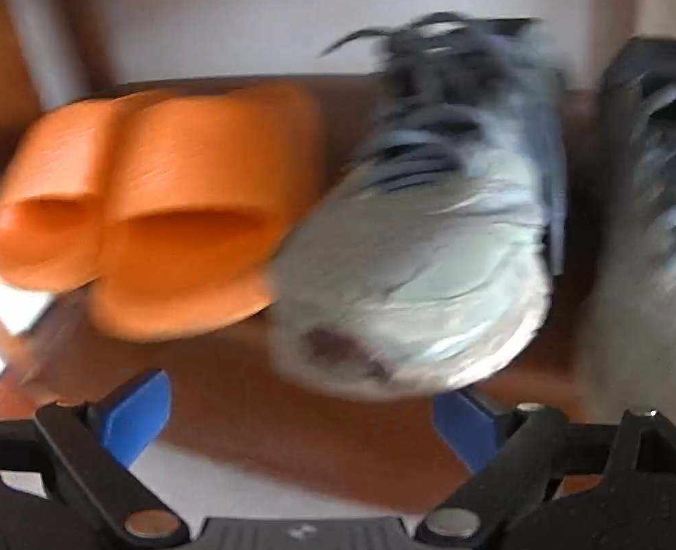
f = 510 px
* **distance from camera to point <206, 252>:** 243 mm
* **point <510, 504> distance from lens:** 63 mm
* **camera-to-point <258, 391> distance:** 448 mm
